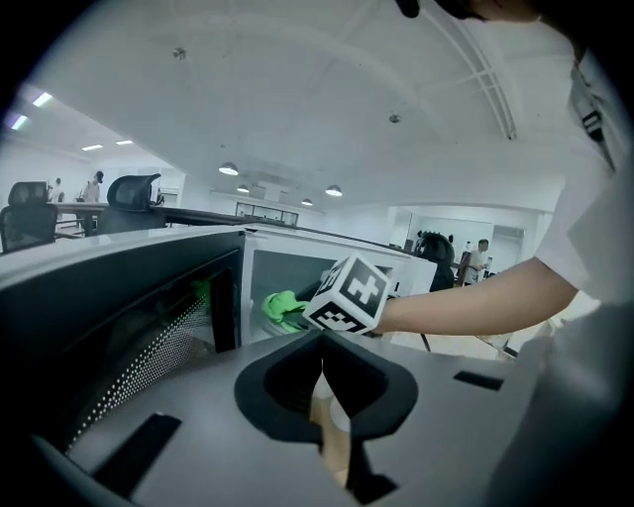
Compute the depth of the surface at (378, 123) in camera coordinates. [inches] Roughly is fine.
98 inches

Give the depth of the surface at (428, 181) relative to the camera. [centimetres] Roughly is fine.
281 centimetres

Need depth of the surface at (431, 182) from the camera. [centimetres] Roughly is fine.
275 centimetres

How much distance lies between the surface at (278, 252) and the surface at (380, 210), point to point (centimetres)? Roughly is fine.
512 centimetres

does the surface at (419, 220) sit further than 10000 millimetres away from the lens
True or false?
false

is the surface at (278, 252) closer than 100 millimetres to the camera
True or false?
false

